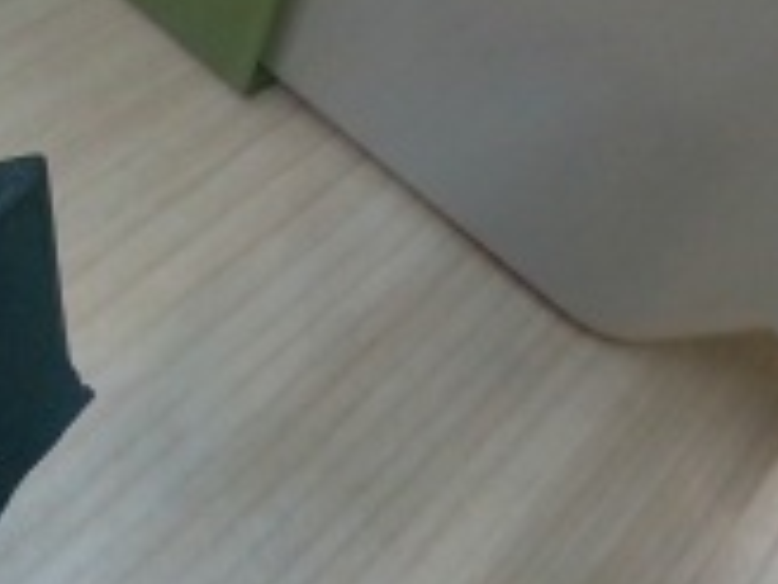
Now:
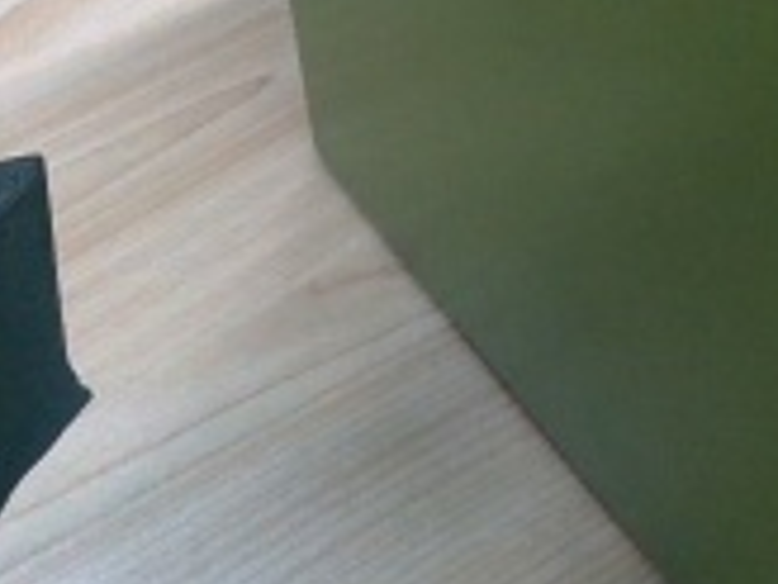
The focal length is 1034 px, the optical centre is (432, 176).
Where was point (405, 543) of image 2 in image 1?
[20, 91]
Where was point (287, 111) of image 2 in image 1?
out of view
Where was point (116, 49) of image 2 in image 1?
out of view
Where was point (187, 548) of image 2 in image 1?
out of view
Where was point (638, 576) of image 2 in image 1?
[208, 85]
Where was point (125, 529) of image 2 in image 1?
out of view
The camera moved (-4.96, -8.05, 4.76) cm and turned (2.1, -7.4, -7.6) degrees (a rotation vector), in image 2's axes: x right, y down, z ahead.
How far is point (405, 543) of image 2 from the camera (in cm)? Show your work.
Match in image 1: (20, 91)
Lens distortion: small
Without the rotation = (20, 91) rotated by (-2.1, 7.4, 7.6) degrees = (180, 89)
Parallax in y = 89 - 543 = -454 px
Pixels from centre = 89 - 176 = -87 px
Depth = (focal length · move down - pixels from centre · move ahead) / parallax = (1034 · (-8.05) - (-87) · 4.76) / (-454) = (-8323.7 - (-414.12)) / (-454) = -7909.58 / (-454) = 17.4 cm
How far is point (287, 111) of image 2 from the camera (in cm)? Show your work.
Match in image 1: out of view, so can't triangulate
Depth by eye ≈ 23.7 cm
